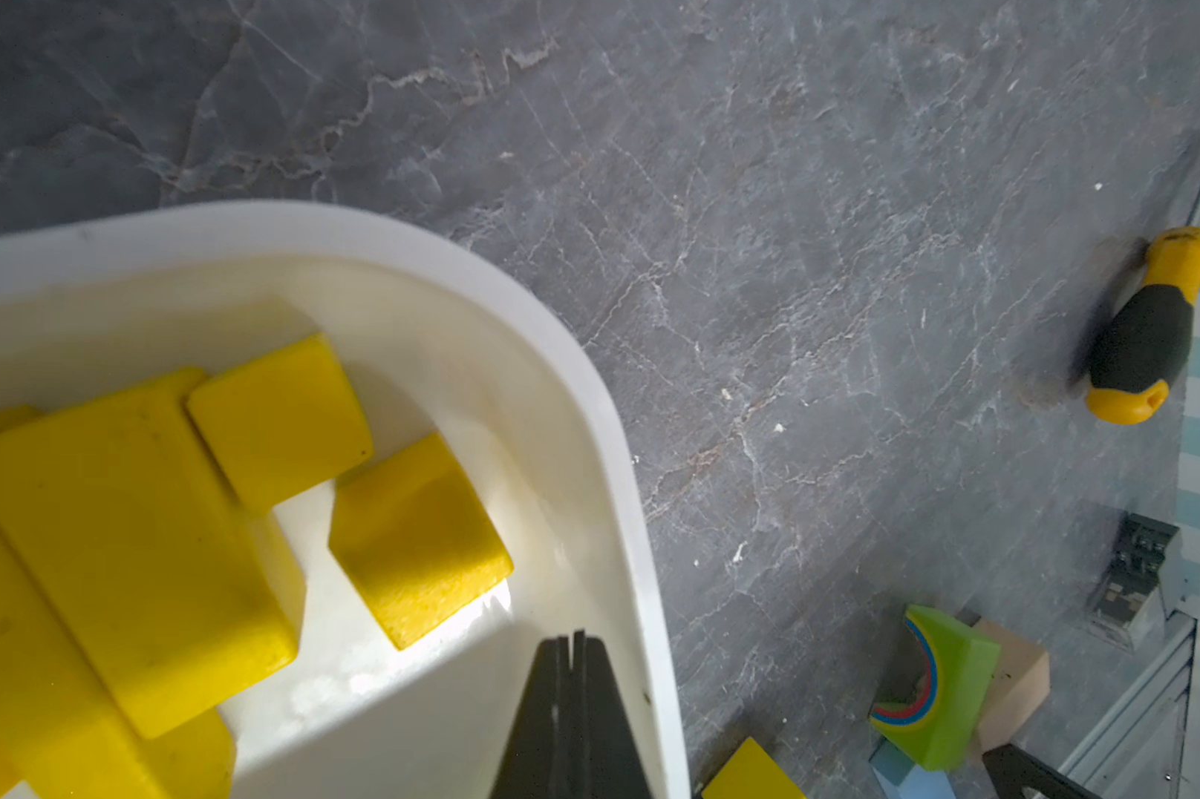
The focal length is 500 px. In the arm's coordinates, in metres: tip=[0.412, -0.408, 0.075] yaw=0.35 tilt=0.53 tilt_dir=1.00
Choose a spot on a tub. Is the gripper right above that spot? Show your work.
Tub: pixel (540, 325)
Going straight down, the gripper lands at: (486, 545)
Offset right in the picture ≈ -0.009 m, ignoring height (the point only appears right of the landing spot because of the viewpoint)
Offset up in the picture ≈ 0.062 m
Picture right, in the arm's axes = (cos(yaw), sin(yaw)) = (cos(0.35), sin(0.35)) = (0.939, 0.343)
Picture up, in the arm's axes = (-sin(yaw), cos(yaw)) = (-0.343, 0.939)
Move = offset right × picture right + offset up × picture up = -0.009 × (0.939, 0.343) + 0.062 × (-0.343, 0.939) = (-0.030, 0.055) m
Goal = tip + move = (0.412, -0.408) + (-0.030, 0.055) = (0.382, -0.353) m
Length of the move = √((-0.030)² + 0.055²) = 0.063 m
Lined up (within 0.02 m)? 0.063 ≥ 0.02, so no
